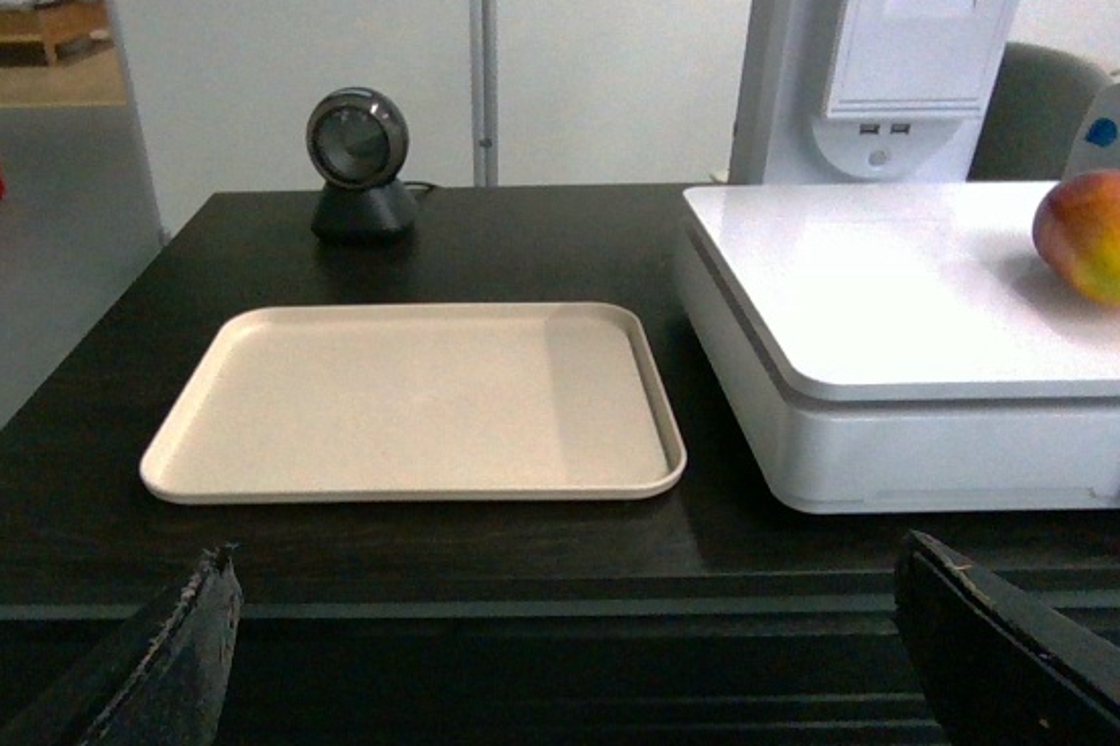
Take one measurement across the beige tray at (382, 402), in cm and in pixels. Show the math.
Actual size ≈ 30.1 cm
Edge pixels: (175, 405), (664, 400)
Size in the image = √((664 - 175)² + (405 - 400)²) = 489 px
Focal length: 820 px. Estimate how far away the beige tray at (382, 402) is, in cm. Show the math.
Distance = focal length × actual size / size in the image = 820 × 30.1 / 489 = 50.5 cm
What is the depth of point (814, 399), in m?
0.381
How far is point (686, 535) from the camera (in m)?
0.411
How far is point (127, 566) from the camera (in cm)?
40.3
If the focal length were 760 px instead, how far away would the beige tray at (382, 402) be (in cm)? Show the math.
Distance = focal length × actual size / size in the image = 760 × 30.1 / 489 = 46.8 cm
